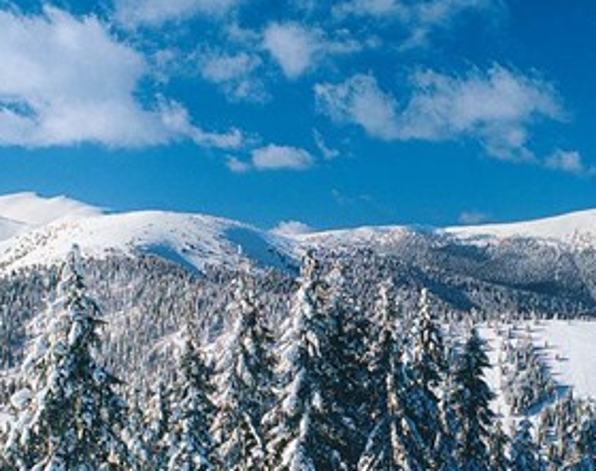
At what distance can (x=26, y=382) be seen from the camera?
1771 cm

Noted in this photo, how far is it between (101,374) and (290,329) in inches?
739

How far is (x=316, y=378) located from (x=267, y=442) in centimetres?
479

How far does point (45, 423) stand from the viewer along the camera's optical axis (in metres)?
16.4

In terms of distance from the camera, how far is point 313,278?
3602 cm

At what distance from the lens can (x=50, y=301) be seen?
708 inches

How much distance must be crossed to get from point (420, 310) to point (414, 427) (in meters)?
8.13

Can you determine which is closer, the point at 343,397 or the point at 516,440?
the point at 343,397

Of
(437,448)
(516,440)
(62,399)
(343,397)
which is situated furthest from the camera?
(516,440)

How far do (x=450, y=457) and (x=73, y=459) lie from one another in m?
35.5

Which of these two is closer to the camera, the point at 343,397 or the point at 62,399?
the point at 62,399

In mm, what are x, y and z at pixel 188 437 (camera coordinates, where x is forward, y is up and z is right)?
(18495, -5309, -2865)

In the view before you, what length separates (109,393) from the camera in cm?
1715

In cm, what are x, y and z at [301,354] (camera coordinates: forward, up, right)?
(3488, -578, 14)

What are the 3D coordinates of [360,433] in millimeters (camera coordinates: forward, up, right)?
(37201, -10245, 3230)

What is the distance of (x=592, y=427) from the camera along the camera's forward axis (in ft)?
181

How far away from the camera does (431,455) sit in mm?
39555

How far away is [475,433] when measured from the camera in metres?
48.9

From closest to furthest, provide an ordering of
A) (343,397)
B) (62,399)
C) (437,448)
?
(62,399), (343,397), (437,448)

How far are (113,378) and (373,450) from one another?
70.1ft

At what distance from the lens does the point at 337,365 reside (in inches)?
1478

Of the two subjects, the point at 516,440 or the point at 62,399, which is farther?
the point at 516,440

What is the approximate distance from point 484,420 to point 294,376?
66.6 feet
